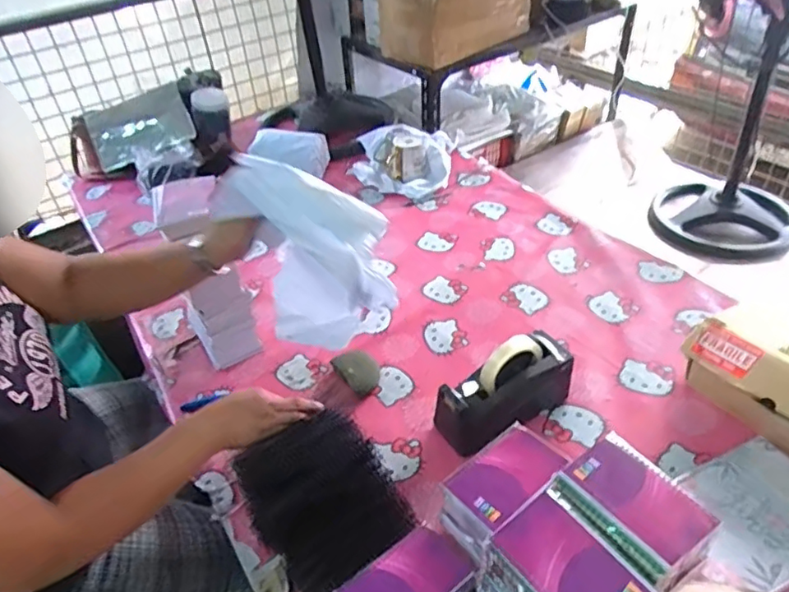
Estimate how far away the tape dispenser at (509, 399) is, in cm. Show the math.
Edge pixels: (443, 438), (568, 351)
True size ≈ 21.9 cm
Size in pixels = sqrt((568 - 443)^2 + (438 - 351)^2) = 152 px
Focal length ≈ 590 px
Distance from the camera = focal length * true size / size in pixels = 590 * 21.9 / 152 = 85.0 cm
